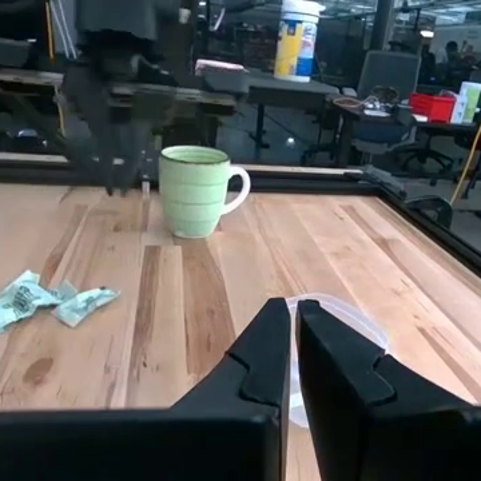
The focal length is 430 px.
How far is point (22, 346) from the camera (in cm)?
34.0
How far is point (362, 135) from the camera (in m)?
2.781
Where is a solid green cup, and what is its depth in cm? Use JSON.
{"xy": [197, 169], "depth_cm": 50.9}
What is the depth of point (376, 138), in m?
2.774
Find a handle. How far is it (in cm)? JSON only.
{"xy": [238, 171], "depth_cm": 57.2}
